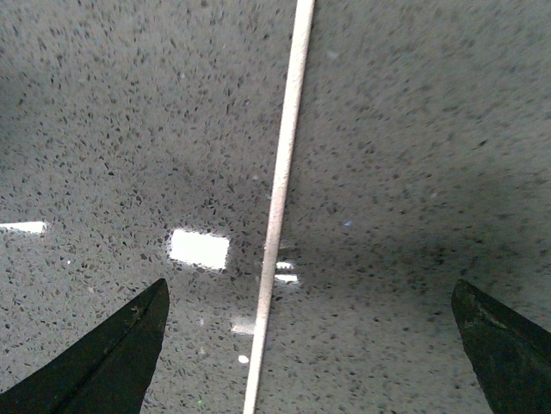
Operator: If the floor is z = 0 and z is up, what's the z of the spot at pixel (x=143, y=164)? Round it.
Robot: It's 0in up.
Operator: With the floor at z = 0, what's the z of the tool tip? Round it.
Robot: The tips are 2in up.
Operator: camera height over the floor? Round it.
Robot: The camera is at 6in.
